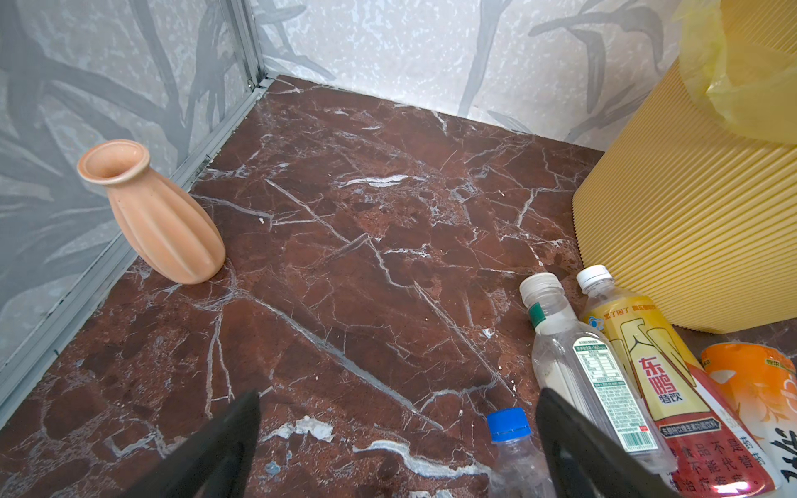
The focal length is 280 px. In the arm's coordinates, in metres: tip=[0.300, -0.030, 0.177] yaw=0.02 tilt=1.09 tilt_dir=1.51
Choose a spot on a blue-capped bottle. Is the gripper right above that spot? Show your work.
Blue-capped bottle: pixel (519, 476)
Spot straight below the gripper: (364, 440)
Error right in the image ≈ 0.110 m
Error up in the image ≈ -0.022 m
Image right, in the arm's axes = (cos(yaw), sin(yaw)) = (cos(0.02), sin(0.02)) = (1.000, 0.020)
Image up, in the arm's axes = (-sin(yaw), cos(yaw)) = (-0.020, 1.000)
Move = error right * image right + error up * image up = 0.110 * (1.000, 0.020) + (-0.022) * (-0.020, 1.000) = (0.110, -0.020) m
Target = tip + move = (0.300, -0.030) + (0.110, -0.020) = (0.410, -0.050) m
Distance to move = sqrt(0.110^2 + (-0.020)^2) = 0.112 m
Lined up (within 0.02 m)? 0.112 >= 0.02, so no
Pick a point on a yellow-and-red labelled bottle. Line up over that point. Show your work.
Yellow-and-red labelled bottle: pixel (726, 465)
Spot straight below the gripper: (364, 440)
Error right in the image ≈ 0.247 m
Error up in the image ≈ -0.019 m
Image right, in the arm's axes = (cos(yaw), sin(yaw)) = (cos(0.02), sin(0.02)) = (1.000, 0.020)
Image up, in the arm's axes = (-sin(yaw), cos(yaw)) = (-0.020, 1.000)
Move = error right * image right + error up * image up = 0.247 * (1.000, 0.020) + (-0.019) * (-0.020, 1.000) = (0.247, -0.014) m
Target = tip + move = (0.300, -0.030) + (0.247, -0.014) = (0.547, -0.044) m
Distance to move = sqrt(0.247^2 + (-0.014)^2) = 0.247 m
Already lined up (within 0.02 m)? 0.247 >= 0.02, so no
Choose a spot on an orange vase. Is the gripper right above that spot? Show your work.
Orange vase: pixel (170, 230)
Spot straight below the gripper: (364, 440)
Error right in the image ≈ -0.164 m
Error up in the image ≈ 0.126 m
Image right, in the arm's axes = (cos(yaw), sin(yaw)) = (cos(0.02), sin(0.02)) = (1.000, 0.020)
Image up, in the arm's axes = (-sin(yaw), cos(yaw)) = (-0.020, 1.000)
Move = error right * image right + error up * image up = -0.164 * (1.000, 0.020) + 0.126 * (-0.020, 1.000) = (-0.167, 0.123) m
Target = tip + move = (0.300, -0.030) + (-0.167, 0.123) = (0.133, 0.093) m
Distance to move = sqrt((-0.167)^2 + 0.123^2) = 0.207 m
Lined up (within 0.02 m)? 0.207 >= 0.02, so no
